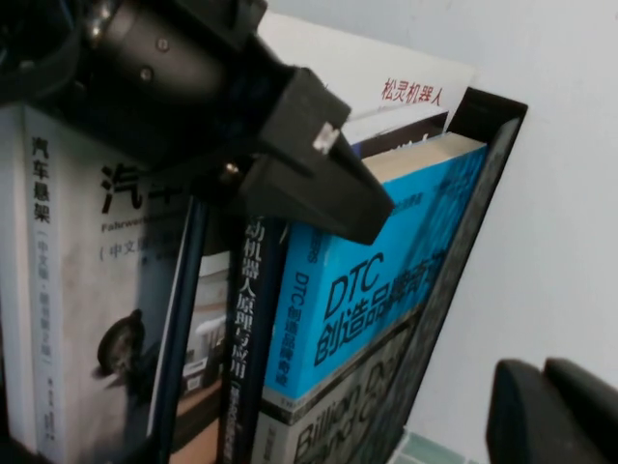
Can you estimate how far the point at [588, 397] is from the point at [496, 297], in cm? Tell me briefly. 38.1 cm
So how far is the point at [19, 243] from the point at [64, 449], in cm? Tell me briefly. Estimated: 11.4 cm.
For this image, is the camera closer to the point at [32, 294] or not, when compared with the point at [496, 297]? Yes
Is the point at [577, 311] more remote from the camera than the point at [588, 397]? Yes
Is the distance from the camera to the point at [64, 449] greater than the distance to the point at [19, 243]? Yes
Determine the distance from the point at [32, 294] to the point at [521, 59]. I need it in cm. Tell me briefly. Roughly 34.4 cm.
